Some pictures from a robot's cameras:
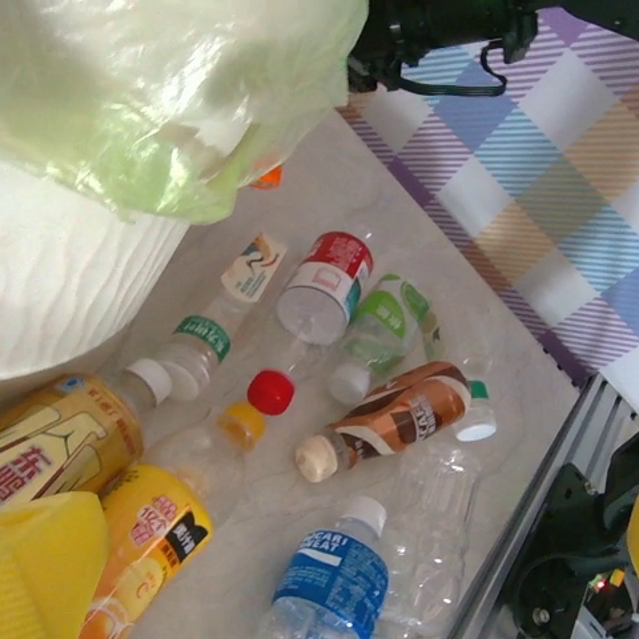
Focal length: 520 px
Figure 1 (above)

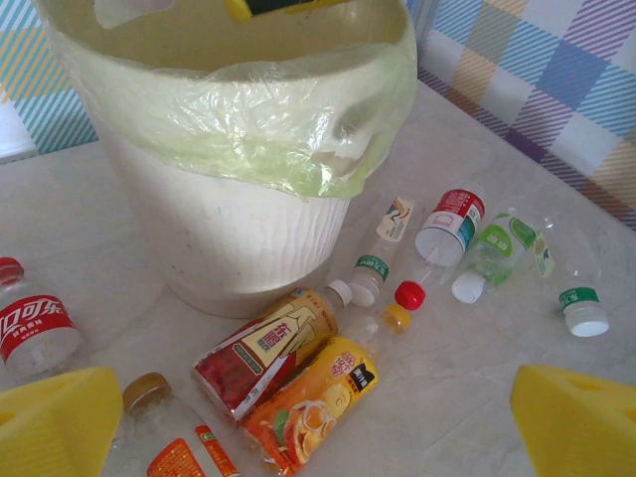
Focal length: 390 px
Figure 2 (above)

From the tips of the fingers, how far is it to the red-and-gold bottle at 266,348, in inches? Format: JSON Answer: {"answer_in": 10.8}
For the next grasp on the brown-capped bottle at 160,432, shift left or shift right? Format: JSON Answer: {"answer": "left"}
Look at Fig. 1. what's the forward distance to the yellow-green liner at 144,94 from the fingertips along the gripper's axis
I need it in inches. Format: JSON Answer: {"answer_in": 3.2}
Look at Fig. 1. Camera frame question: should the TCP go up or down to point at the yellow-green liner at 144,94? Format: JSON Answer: {"answer": "up"}
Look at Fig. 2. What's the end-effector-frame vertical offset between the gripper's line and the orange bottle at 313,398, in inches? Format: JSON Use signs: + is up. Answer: {"up_in": -7.9}
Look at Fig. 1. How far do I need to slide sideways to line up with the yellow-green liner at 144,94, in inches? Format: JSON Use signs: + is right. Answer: {"right_in": -2.3}
